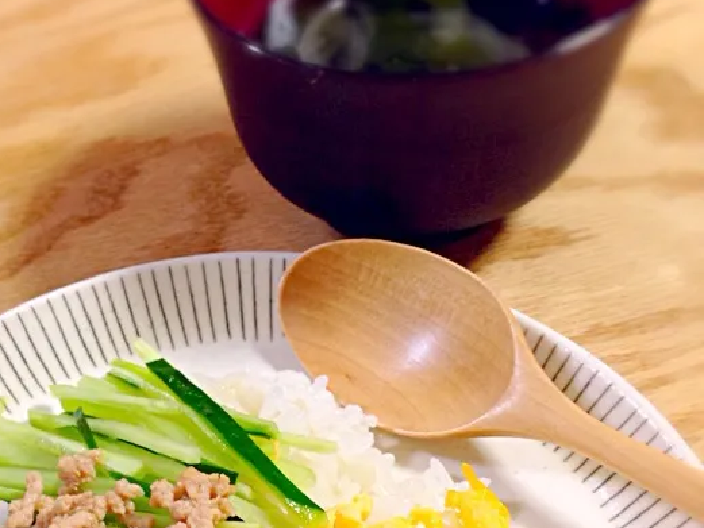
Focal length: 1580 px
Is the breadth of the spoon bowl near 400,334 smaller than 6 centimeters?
Yes.
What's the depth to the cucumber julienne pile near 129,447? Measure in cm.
38.9 centimeters or so.
